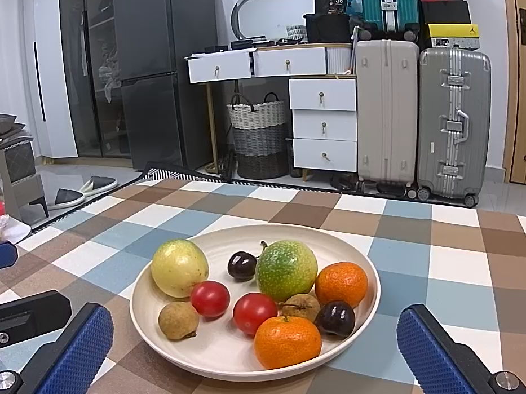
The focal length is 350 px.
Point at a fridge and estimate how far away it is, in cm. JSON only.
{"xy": [165, 21], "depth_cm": 180.3}
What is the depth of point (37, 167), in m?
3.006
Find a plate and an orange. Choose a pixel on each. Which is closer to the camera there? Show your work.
Plate: pixel (221, 352), depth ≈ 22.7 cm
Orange: pixel (284, 341), depth ≈ 19.0 cm
Comparison: 19.0 < 22.7
Closer to the camera: orange
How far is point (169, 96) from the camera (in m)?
2.007
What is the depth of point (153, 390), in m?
0.198
